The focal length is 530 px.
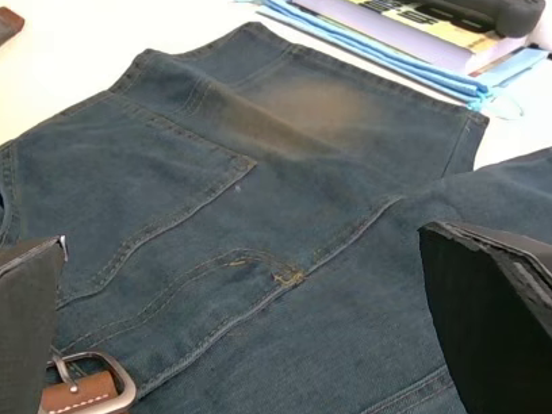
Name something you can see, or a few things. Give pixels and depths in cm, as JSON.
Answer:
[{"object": "buckle", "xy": [85, 376], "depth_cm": 22.4}]

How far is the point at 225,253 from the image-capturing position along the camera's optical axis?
0.31m

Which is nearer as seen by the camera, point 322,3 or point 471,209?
point 471,209

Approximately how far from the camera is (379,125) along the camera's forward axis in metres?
0.45

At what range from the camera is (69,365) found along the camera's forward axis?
230 mm

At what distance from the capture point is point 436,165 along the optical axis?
1.350ft

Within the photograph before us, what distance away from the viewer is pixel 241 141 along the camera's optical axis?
0.40 m

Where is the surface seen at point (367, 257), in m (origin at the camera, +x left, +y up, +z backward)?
(-0.054, -0.030, -0.325)

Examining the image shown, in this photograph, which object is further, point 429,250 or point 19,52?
point 19,52

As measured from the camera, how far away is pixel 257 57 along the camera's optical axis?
0.52 m

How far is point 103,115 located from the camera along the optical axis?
40.1 centimetres

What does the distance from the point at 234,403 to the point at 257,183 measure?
6.51 inches

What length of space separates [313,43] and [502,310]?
0.55 m

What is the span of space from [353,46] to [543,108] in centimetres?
19.8

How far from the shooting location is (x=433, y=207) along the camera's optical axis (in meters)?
0.36

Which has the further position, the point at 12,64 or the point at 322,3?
the point at 322,3

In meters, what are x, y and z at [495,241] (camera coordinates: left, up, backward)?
(-0.033, -0.005, -0.083)

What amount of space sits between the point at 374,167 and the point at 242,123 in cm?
10.7
